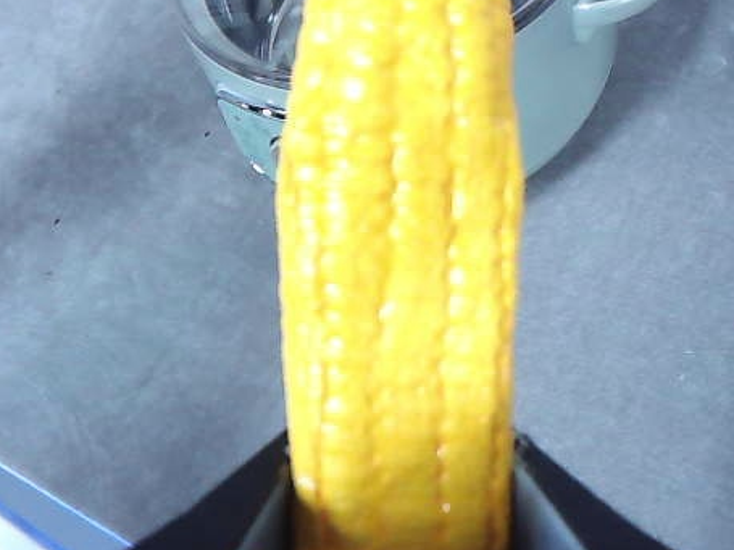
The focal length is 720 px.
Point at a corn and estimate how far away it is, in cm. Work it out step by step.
Position in the image: (400, 181)
Opposite edges: (283, 309), (513, 309)
Size in pixels = 513 − 283 = 230 px
Physical size ≈ 3.2 cm
Depth = focal length × physical size ÷ size in pixels = 720 × 3.2 ÷ 230 = 10.0 cm
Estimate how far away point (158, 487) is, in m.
0.417
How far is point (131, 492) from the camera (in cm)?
41.9
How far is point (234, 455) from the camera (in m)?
0.416
